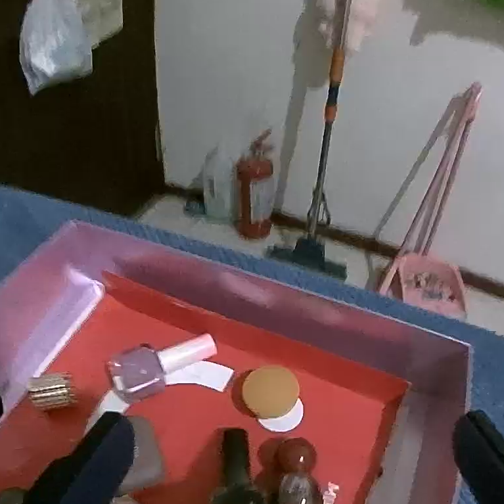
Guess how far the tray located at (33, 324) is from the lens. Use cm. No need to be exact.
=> 28
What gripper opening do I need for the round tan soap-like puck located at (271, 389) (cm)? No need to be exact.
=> 4
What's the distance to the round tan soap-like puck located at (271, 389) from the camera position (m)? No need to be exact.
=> 0.26
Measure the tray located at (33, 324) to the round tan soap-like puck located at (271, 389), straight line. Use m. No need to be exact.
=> 0.20
